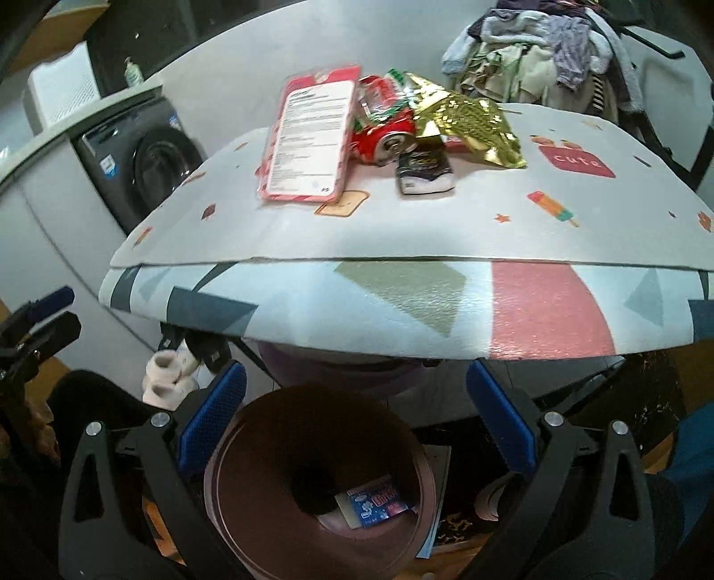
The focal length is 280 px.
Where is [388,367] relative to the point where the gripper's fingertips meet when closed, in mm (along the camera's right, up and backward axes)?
(66, -141, -444)

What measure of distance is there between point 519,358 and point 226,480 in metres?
0.35

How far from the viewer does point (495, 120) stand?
23.1cm

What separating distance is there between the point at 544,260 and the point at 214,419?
0.641ft

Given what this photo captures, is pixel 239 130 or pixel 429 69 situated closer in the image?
pixel 429 69

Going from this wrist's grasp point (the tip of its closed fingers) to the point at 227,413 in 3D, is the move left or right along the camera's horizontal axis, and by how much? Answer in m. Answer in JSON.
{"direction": "left", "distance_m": 0.050}

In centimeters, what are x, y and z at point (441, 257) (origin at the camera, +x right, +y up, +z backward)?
(5.4, 1.8, -17.2)

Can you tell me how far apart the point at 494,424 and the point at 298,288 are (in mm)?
146

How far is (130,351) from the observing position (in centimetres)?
71.1

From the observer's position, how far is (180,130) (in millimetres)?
933

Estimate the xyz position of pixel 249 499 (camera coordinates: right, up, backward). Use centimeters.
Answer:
(-15.2, -30.1, -27.9)

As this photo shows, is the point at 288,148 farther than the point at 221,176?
No

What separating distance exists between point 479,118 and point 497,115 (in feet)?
0.14

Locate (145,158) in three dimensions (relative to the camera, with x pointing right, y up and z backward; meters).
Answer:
(-0.850, 0.512, -0.768)

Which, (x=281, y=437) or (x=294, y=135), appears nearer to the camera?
(x=294, y=135)

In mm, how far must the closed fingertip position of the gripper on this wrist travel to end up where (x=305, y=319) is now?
57

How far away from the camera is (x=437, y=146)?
0.25 m

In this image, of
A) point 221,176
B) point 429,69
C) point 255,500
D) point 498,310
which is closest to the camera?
point 498,310

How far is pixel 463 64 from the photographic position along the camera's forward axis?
0.72m

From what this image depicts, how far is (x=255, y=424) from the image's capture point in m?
0.30

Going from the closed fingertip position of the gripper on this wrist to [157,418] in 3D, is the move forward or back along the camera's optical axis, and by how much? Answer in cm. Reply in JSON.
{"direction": "back", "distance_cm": 6.8}

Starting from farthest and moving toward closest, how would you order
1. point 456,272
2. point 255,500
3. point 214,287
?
point 255,500
point 214,287
point 456,272

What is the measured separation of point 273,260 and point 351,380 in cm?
43.0

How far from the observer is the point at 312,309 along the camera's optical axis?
0.17 metres

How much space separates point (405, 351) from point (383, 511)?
0.35m

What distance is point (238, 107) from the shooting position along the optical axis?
100.8 cm

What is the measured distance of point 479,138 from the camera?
0.22 metres
